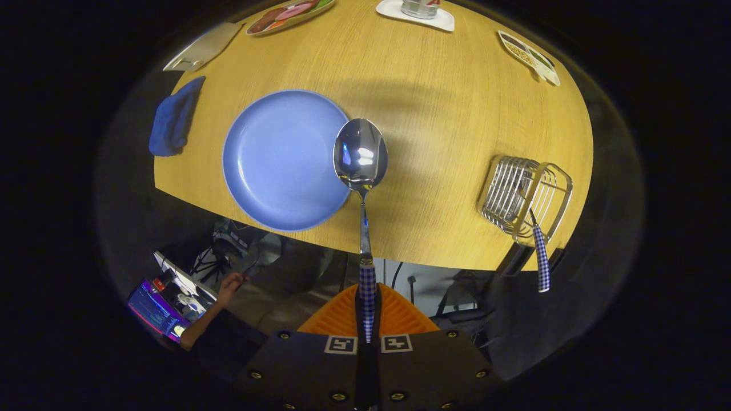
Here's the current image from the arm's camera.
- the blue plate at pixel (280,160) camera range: 23.1 cm
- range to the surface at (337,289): 37.4 cm
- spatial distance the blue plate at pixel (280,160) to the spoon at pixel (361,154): 13.8 cm
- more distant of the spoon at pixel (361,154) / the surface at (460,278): The surface at (460,278)
